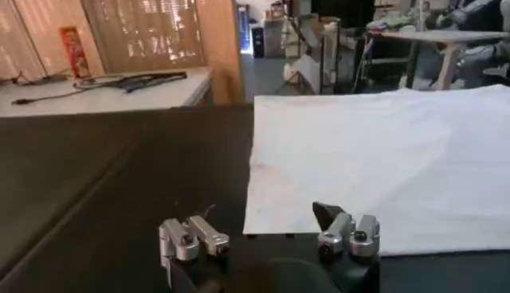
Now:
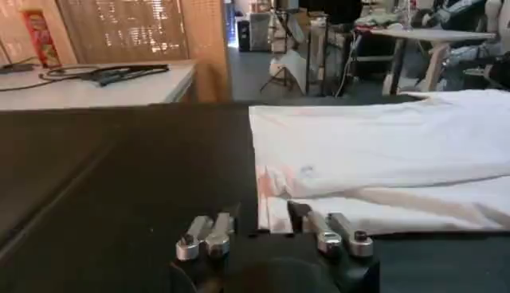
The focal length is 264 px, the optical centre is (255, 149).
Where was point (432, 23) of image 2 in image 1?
[447, 23]
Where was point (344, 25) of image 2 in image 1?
[356, 28]
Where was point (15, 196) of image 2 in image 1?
[67, 180]
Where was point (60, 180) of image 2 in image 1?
[100, 169]
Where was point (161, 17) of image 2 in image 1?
[178, 26]
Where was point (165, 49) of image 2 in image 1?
[182, 58]
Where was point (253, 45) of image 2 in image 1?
[267, 51]
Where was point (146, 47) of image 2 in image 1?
[165, 56]
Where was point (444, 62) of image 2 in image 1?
[458, 62]
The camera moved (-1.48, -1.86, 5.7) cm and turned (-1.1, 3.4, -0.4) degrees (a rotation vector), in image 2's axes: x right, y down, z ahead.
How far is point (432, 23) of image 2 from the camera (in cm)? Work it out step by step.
Same point in image 1: (447, 23)
Lens distortion: small
With the camera's turn undone = (447, 23) rotated by (1.1, -3.4, 0.4) degrees = (426, 23)
Disparity in x = 426 − 432 = -6 px, too small to triangulate
Estimated depth ≈ 227.1 cm
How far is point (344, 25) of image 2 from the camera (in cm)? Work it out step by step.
Same point in image 1: (356, 28)
Lens distortion: small
With the camera's turn undone = (356, 28) rotated by (1.1, -3.4, 0.4) degrees = (340, 25)
Disparity in x = 340 − 344 = -4 px, too small to triangulate
Estimated depth ≈ 220.9 cm
